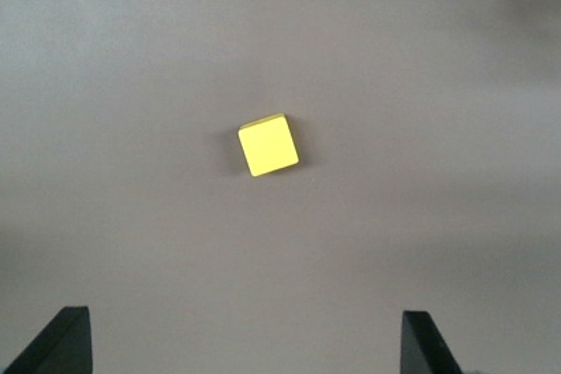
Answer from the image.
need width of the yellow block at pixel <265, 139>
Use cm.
Roughly 4.8 cm.
